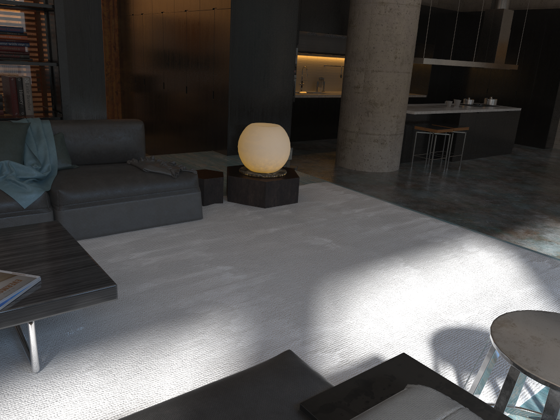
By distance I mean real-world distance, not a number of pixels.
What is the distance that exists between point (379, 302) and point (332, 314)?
12.3 inches

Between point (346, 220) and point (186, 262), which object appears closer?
point (186, 262)

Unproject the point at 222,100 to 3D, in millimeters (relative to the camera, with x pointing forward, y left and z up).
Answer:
(5986, 705, 1347)

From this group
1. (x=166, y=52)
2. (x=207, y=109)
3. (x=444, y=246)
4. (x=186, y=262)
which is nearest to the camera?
(x=186, y=262)

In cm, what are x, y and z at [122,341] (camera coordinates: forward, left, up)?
(211, 69, -57)

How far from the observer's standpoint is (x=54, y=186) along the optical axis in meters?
3.10

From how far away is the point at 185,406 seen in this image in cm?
121

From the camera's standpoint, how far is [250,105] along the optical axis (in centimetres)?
609

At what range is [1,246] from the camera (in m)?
2.23

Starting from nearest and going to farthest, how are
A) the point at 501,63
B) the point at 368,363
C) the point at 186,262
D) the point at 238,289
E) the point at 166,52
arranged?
the point at 368,363 → the point at 238,289 → the point at 186,262 → the point at 166,52 → the point at 501,63

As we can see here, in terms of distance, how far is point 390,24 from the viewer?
710cm

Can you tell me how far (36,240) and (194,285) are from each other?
819mm

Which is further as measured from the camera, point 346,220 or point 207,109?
point 207,109

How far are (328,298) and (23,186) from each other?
196 cm

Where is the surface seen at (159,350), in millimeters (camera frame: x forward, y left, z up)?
(2066, 514, -598)

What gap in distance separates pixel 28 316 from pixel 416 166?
750cm

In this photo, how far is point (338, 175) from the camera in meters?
7.39

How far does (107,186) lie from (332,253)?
1.56m

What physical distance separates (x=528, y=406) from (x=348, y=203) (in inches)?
103

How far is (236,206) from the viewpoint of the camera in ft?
13.3

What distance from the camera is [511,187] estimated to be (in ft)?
24.0

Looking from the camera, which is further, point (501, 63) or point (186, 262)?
point (501, 63)

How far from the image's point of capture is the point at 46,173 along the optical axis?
3.20 m
